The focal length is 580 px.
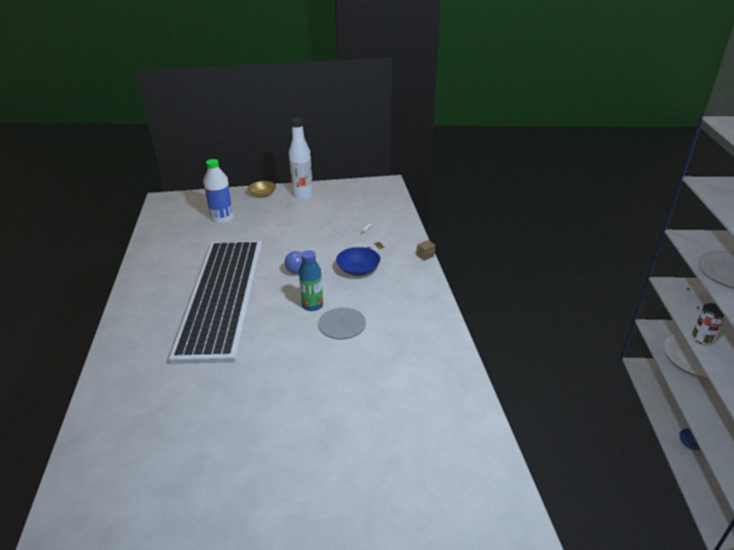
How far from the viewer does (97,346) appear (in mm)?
1186

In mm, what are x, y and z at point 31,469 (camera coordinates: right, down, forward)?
(-1123, 653, 1935)

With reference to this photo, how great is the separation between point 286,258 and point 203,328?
0.881 feet

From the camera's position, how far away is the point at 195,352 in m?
1.144

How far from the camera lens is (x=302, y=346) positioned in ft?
3.868

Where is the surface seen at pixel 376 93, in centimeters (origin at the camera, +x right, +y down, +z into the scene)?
(3.2, -60.7, 192.4)

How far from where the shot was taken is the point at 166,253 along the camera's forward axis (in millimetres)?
1472

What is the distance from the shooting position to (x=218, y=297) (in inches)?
50.96

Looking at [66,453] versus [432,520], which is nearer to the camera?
[432,520]

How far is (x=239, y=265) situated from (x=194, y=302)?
0.161 m

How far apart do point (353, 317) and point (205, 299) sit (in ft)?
1.102

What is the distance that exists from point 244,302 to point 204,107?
2.908 ft

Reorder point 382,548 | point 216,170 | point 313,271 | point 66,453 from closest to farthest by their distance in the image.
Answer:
point 382,548 < point 66,453 < point 313,271 < point 216,170

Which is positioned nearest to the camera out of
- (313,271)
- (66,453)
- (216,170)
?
(66,453)

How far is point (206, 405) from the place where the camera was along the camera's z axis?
1.053 m

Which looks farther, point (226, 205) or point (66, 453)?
point (226, 205)

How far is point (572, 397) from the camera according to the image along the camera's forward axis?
2170 mm

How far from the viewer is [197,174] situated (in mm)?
2000

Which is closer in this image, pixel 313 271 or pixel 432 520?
pixel 432 520

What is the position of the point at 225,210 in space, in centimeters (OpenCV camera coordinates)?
(-38.8, -17.7, 158.0)

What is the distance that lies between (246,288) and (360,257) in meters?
0.289

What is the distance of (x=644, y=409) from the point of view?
6.944 ft

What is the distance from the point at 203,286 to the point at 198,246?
208 mm
